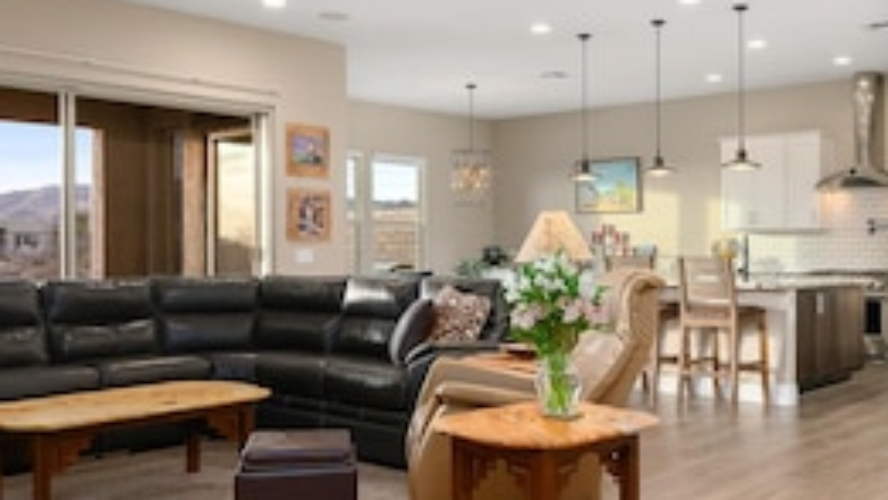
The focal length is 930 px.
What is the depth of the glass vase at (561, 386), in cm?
313.7
